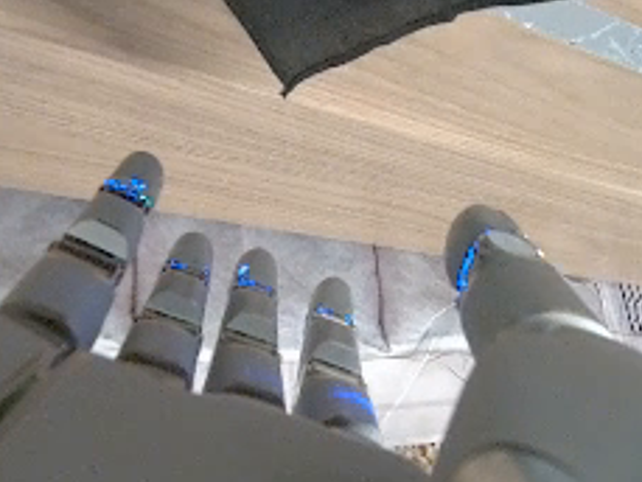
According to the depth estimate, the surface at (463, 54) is 9.7 inches from the camera.
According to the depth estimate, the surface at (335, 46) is 8.5 inches from the camera.
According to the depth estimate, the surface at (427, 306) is 19.5 inches from the camera.
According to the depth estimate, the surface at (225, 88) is 10.6 inches from the camera.
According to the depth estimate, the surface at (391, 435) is 17.8 inches from the camera.
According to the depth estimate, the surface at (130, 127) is 11.8 inches from the camera.
